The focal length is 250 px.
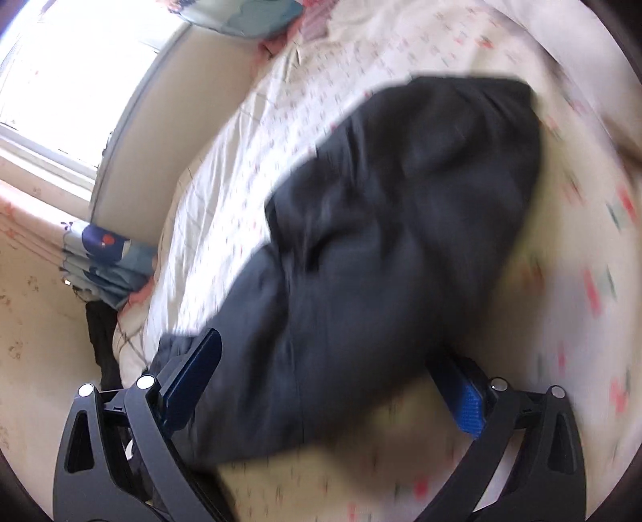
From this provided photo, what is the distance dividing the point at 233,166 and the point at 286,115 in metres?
0.186

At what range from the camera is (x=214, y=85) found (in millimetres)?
699

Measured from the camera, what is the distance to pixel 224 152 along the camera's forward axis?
0.509 m

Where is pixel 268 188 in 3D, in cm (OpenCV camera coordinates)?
(-6.5, -9.4, 30.5)

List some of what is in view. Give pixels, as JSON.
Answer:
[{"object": "outstretched sleeve", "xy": [401, 224]}]

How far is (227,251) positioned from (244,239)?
0.053 m

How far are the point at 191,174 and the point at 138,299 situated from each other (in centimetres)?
56.4

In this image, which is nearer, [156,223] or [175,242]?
[175,242]

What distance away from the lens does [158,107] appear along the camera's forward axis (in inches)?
25.51

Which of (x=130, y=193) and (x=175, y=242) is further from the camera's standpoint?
(x=130, y=193)

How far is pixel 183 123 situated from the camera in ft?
2.392

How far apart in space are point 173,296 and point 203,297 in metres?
0.280

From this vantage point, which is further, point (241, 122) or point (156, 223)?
point (156, 223)

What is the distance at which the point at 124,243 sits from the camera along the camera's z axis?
78.8 centimetres

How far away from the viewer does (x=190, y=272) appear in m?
0.541

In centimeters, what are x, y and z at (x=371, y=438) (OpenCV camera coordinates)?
(2.6, 8.9, 9.9)

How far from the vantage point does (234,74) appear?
0.705 m

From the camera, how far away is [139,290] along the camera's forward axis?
33.81 inches
